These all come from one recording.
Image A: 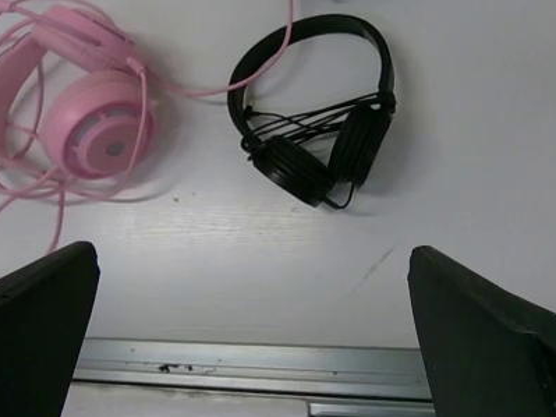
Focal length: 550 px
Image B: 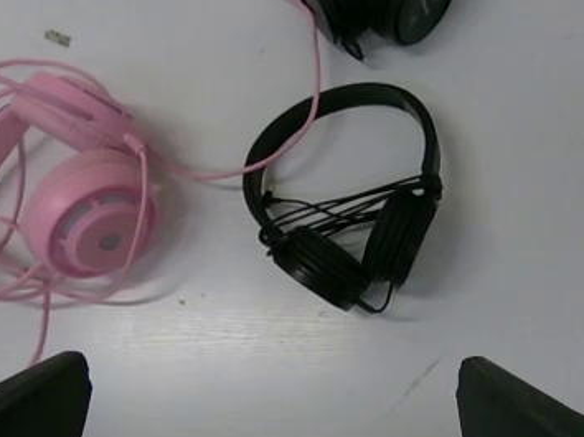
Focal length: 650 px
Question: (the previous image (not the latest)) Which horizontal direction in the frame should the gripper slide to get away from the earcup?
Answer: right

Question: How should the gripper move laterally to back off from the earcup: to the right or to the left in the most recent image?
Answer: right

